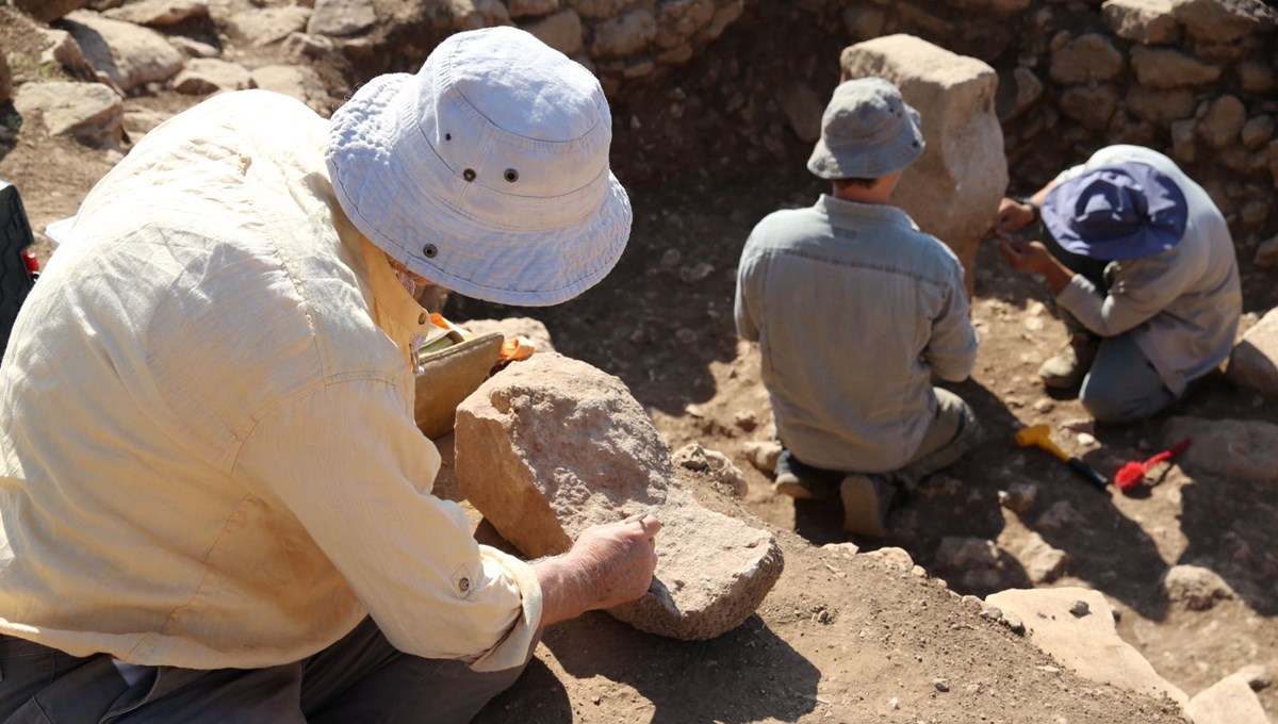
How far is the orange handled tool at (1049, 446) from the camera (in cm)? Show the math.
Edge pixels: (1017, 432), (1109, 482)
Real size across the view ≈ 43.6 cm
Apparent size = √((1109 - 1017)² + (482 - 432)²) = 105 px
Focal length ≈ 1190 px
Depth = focal length · real size / apparent size = 1190 · 43.6 / 105 = 494.1 cm
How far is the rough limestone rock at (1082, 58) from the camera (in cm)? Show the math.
Edge pixels: (1049, 66), (1123, 57)
Real size across the view ≈ 39.0 cm
Apparent size = √((1123 - 1049)² + (66 - 57)²) = 75 px
Depth = focal length · real size / apparent size = 1190 · 39.0 / 75 = 618.8 cm
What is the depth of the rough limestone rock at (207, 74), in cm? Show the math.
Edge pixels: (169, 86), (254, 82)
Real size across the view ≈ 38.1 cm
Apparent size = √((254 - 169)² + (86 - 82)²) = 85 px
Depth = focal length · real size / apparent size = 1190 · 38.1 / 85 = 533.4 cm
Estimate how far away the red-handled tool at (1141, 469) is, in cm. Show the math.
Edge pixels: (1119, 489), (1188, 438)
Real size across the view ≈ 33.9 cm
Apparent size = √((1188 - 1119)² + (489 - 438)²) = 86 px
Depth = focal length · real size / apparent size = 1190 · 33.9 / 86 = 469.1 cm
